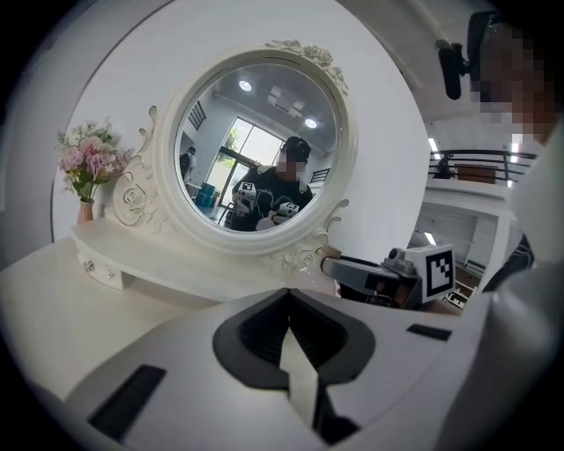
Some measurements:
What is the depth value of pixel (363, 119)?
about 35 centimetres
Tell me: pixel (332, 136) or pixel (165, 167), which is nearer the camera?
pixel (165, 167)
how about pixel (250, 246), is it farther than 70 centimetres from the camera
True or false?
false
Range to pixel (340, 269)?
about 16 centimetres
